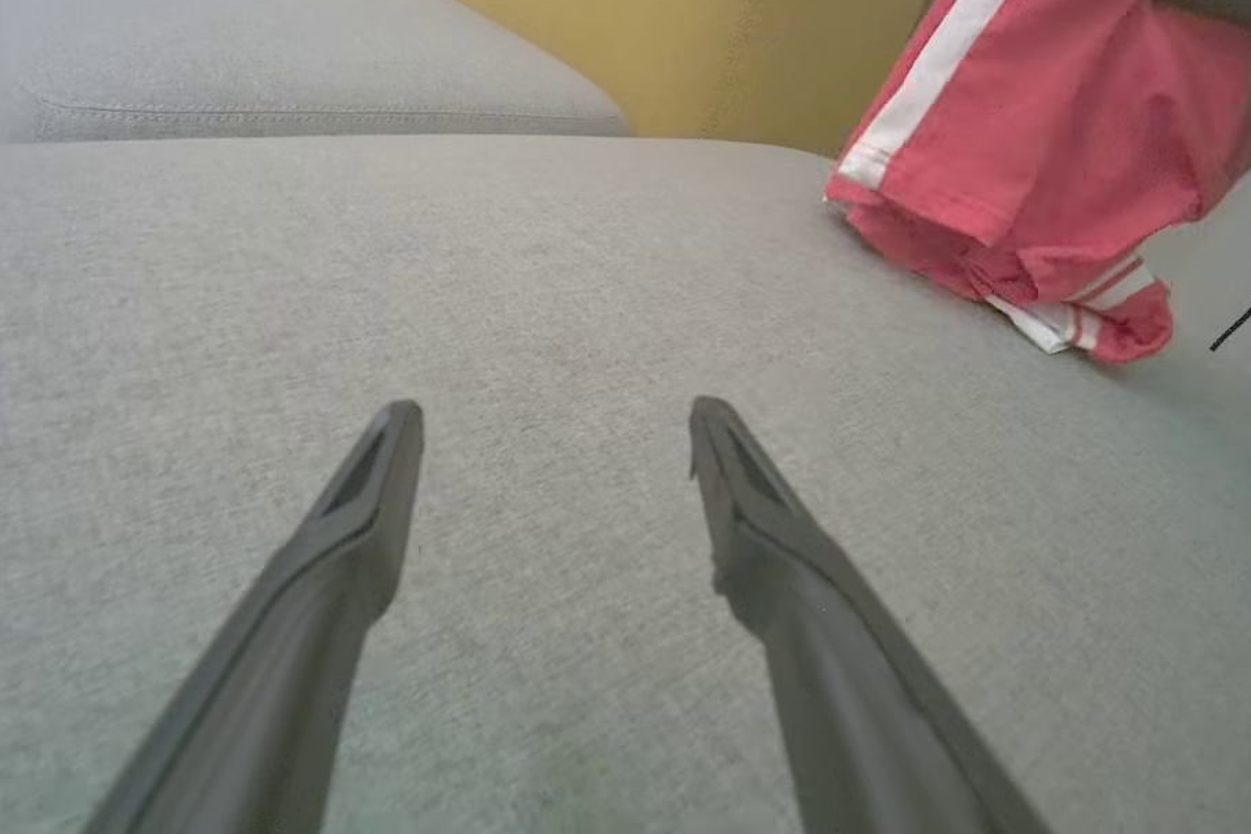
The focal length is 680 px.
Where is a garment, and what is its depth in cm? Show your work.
Position in the image: (1049, 116)
Opposite edges: (914, 34), (1221, 199)
Apparent size = √((1221 - 914)² + (199 - 34)²) = 349 px
Actual size ≈ 15.6 cm
Distance from the camera = focal length × actual size / apparent size = 680 × 15.6 / 349 = 30.4 cm
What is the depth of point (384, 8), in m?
0.704
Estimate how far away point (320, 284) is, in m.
0.217
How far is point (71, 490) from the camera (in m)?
0.139
